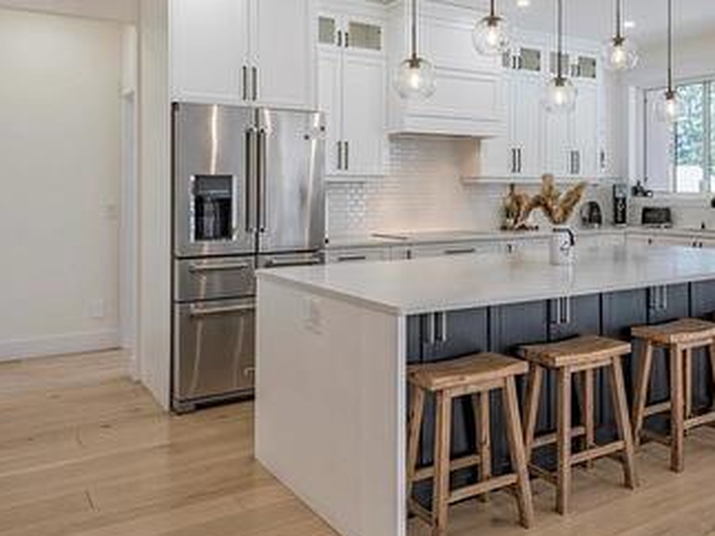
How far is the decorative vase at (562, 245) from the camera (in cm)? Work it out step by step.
Opposite edges: (562, 226), (562, 264)
Actual size ~ 18.4 cm
Size in the image = 264 - 226 = 38 px
Focal length ~ 700 px
Depth = focal length * actual size / size in the image = 700 * 18.4 / 38 = 338.9 cm
